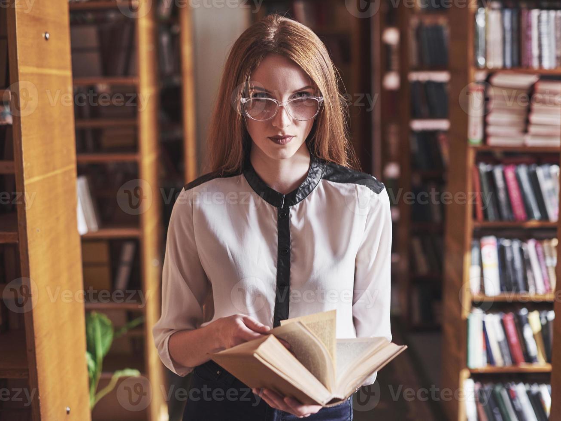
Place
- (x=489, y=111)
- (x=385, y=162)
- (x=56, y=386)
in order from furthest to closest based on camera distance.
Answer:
1. (x=385, y=162)
2. (x=489, y=111)
3. (x=56, y=386)

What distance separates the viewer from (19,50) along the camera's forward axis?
4.28 feet

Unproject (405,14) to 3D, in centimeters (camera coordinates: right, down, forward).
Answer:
(84, -131, 403)

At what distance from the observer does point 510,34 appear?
2.63 meters

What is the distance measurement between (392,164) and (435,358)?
1.70m

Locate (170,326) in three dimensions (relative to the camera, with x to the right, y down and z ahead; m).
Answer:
(-0.23, 0.24, 1.26)

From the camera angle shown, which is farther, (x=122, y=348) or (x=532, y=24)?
(x=122, y=348)

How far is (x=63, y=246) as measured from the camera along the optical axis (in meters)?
1.56

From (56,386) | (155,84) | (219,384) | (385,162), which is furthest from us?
(385,162)

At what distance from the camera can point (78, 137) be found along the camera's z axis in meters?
3.08

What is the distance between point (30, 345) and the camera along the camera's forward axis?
138 cm

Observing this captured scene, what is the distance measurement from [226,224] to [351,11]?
3.80 metres

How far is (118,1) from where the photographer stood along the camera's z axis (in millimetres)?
2868

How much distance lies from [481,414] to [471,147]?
3.93 feet

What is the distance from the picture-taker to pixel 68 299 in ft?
5.21

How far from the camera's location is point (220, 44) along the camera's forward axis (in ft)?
16.3

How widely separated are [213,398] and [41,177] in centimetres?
66

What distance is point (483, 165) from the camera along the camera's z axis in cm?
276

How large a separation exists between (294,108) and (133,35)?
209 centimetres

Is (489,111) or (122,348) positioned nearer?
(489,111)

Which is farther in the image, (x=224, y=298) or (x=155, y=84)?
(x=155, y=84)

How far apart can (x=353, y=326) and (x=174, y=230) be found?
44 centimetres

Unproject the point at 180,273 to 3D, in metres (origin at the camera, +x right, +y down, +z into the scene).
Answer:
(-0.21, 0.13, 1.26)
